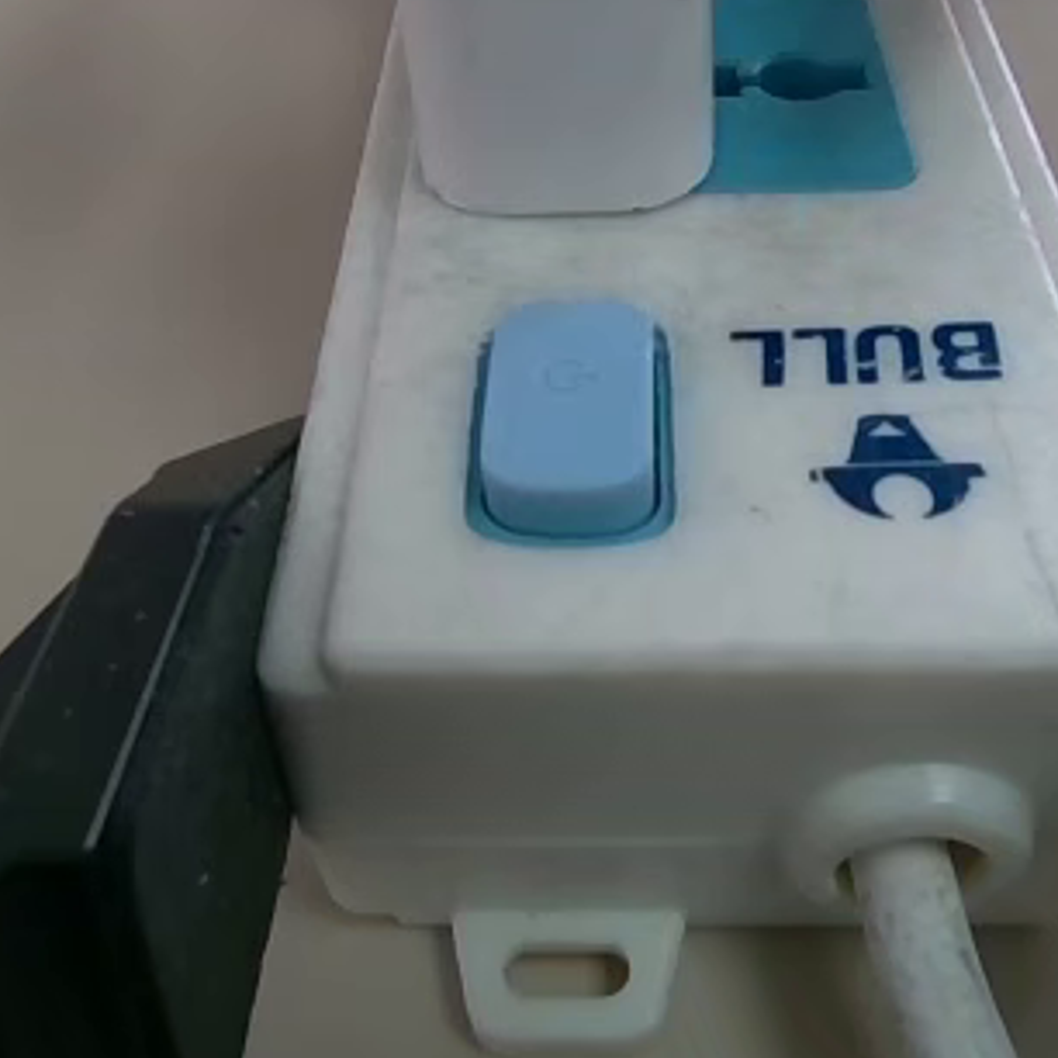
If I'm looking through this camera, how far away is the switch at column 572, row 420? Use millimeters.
88 mm

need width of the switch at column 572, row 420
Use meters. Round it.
0.01 m

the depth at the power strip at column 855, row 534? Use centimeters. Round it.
8 cm

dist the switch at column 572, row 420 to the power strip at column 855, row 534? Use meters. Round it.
0.02 m

